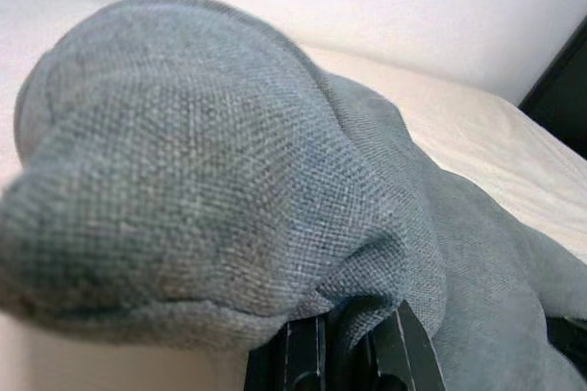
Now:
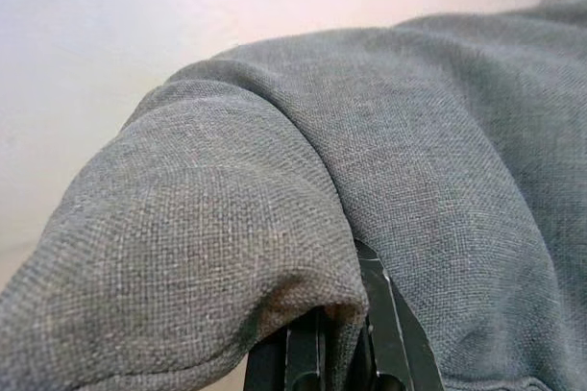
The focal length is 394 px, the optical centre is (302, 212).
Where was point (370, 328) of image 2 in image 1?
moved
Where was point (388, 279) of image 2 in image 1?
moved
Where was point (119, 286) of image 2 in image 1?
moved
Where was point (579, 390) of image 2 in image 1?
out of view
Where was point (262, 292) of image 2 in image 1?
moved
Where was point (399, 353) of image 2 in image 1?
on the gripper
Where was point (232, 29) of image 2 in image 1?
out of view
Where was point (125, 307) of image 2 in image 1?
moved
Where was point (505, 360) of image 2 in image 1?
out of view
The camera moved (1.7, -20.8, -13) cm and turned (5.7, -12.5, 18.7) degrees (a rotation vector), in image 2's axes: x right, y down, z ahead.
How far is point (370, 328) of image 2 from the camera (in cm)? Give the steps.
Same point in image 1: it moved, so can't triangulate
Depth ≈ 6.9 cm
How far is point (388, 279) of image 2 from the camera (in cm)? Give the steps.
Same point in image 1: it moved, so can't triangulate
Depth ≈ 8.3 cm
